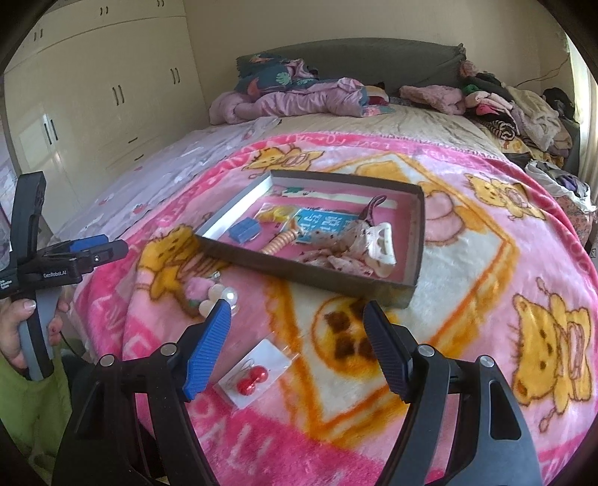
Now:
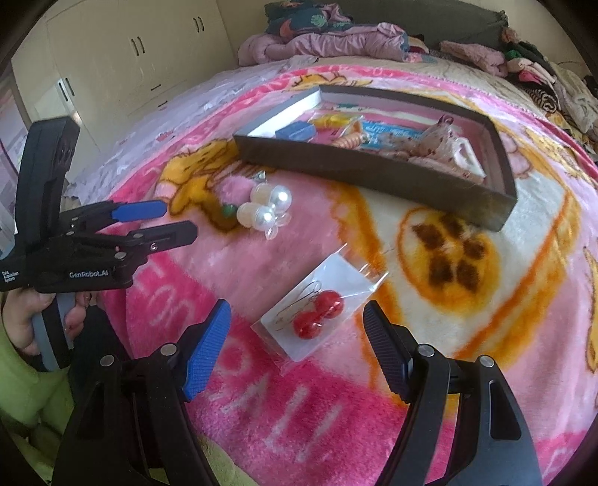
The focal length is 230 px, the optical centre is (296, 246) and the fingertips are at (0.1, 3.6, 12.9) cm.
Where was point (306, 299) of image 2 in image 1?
[244, 371]
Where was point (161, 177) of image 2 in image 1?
[140, 262]
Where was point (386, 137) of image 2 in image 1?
[314, 234]
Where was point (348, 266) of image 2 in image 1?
[273, 348]
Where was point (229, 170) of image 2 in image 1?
[194, 262]
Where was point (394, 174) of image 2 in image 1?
[313, 274]
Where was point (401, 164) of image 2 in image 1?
[317, 268]
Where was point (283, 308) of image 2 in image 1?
[231, 376]
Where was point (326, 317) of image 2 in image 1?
[256, 382]
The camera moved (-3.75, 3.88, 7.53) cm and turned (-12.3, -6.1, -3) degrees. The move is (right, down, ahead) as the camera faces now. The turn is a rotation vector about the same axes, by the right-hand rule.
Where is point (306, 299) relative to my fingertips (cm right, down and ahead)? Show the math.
Match in image 1: (244, 371)
Lens distortion: too large to triangulate
Depth by eye ≈ 14.1 cm
Right of the camera = (x - centre x) × depth / focal length = (306 - 296) × 14.1 / 230 = 0.6 cm
Down from the camera = (y - centre y) × depth / focal length = (299 - 246) × 14.1 / 230 = 3.2 cm
From the fingertips = (right, down, depth) - fingertips = (0.6, 3.2, 14.1) - (0.1, 3.6, 12.9) = (0.5, -0.4, 1.2) cm
Between the fingers? maybe
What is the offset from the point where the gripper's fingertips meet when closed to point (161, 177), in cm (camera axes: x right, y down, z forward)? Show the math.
Match in image 1: (140, 262)
Lens distortion: too large to triangulate
Depth by eye ≈ 26.8 cm
Right of the camera ≈ -18.8 cm
Down from the camera ≈ -9.5 cm
From the fingertips = (right, down, depth) - fingertips = (-18.8, -9.5, 26.8) - (0.1, 3.6, 12.9) = (-18.9, -13.1, 13.9) cm
Between the fingers? no
